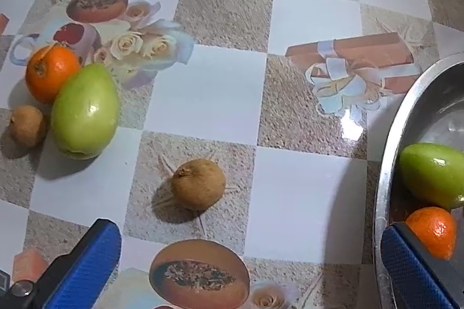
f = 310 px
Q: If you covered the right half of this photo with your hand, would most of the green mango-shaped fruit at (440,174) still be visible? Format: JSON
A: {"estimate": "no"}
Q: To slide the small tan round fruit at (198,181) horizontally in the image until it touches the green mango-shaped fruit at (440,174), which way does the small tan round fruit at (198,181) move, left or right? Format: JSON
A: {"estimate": "right"}
